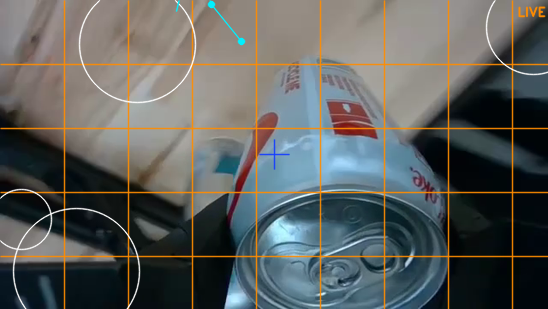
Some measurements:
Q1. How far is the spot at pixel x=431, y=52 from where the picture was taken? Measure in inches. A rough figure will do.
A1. 11 in.

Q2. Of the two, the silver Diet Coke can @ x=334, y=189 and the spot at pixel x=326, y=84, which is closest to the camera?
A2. The silver Diet Coke can @ x=334, y=189.

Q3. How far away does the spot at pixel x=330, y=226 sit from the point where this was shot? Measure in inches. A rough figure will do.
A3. 3 in.

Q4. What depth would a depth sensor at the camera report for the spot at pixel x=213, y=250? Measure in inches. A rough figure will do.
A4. 3 in.

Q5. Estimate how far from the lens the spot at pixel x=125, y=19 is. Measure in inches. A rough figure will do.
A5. 8 in.

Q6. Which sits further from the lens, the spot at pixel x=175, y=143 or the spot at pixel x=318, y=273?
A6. The spot at pixel x=175, y=143.

